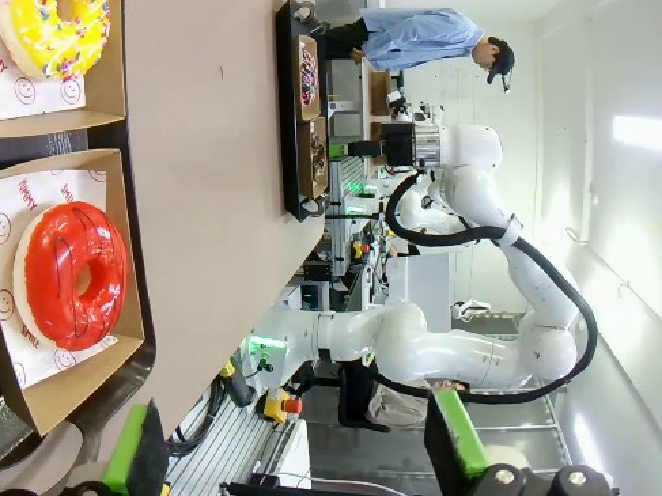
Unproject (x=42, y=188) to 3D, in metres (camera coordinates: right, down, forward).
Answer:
(-0.179, -0.037, 0.269)

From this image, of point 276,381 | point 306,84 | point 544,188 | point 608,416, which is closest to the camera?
point 306,84

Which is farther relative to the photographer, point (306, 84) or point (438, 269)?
point (438, 269)

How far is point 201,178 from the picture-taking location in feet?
1.745

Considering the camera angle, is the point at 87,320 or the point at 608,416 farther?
the point at 608,416

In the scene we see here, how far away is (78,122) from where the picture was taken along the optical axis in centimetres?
27.2

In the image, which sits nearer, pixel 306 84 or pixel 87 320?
pixel 87 320

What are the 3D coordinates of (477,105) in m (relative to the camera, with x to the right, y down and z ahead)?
(1.467, -1.411, 4.618)

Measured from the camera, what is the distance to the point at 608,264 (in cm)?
340.6

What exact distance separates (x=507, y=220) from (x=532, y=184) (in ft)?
13.818

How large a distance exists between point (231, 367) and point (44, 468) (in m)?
0.646

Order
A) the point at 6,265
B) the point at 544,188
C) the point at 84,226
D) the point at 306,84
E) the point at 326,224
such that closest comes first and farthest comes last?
1. the point at 6,265
2. the point at 84,226
3. the point at 306,84
4. the point at 326,224
5. the point at 544,188

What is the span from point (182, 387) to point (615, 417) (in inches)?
142.77

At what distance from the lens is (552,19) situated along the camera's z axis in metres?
4.206

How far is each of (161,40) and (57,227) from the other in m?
0.257

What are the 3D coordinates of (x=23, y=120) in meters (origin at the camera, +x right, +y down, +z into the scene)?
(-0.177, -0.074, 0.240)

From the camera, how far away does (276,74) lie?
0.796 meters

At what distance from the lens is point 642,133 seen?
2796 millimetres

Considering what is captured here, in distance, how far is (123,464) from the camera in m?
0.096

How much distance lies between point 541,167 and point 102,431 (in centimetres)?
495.9

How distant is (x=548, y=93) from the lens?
4578 millimetres

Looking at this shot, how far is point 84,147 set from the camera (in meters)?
0.321

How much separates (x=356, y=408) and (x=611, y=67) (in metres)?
3.198
